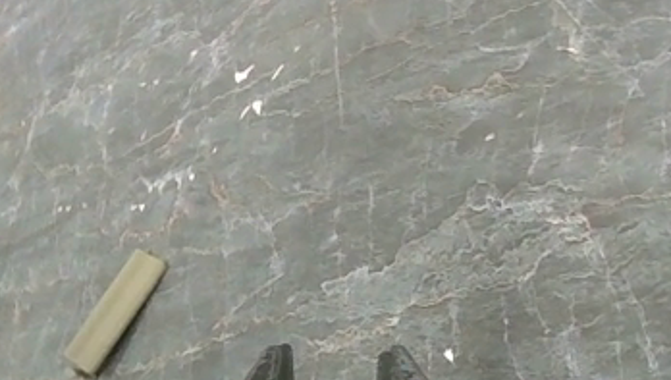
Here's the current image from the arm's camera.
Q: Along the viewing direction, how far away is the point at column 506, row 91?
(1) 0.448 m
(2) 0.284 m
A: 2
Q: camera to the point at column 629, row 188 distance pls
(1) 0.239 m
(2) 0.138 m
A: 1
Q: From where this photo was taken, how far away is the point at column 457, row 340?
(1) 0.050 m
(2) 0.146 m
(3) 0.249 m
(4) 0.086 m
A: 3
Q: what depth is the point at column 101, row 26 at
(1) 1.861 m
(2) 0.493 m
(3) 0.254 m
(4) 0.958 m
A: 2
